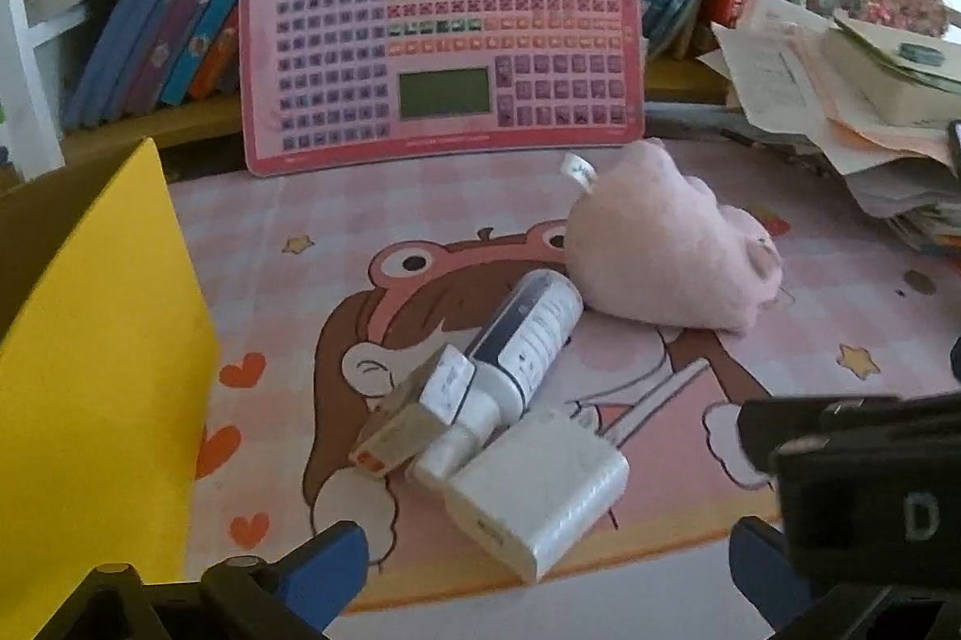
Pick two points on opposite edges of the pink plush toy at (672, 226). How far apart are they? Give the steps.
True size ≈ 8.1 cm
Edge pixels: (672, 159), (672, 326)
Size in pixels = 326 − 159 = 167 px
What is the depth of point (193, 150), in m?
0.453
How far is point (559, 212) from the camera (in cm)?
38.4
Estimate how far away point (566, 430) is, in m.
0.218
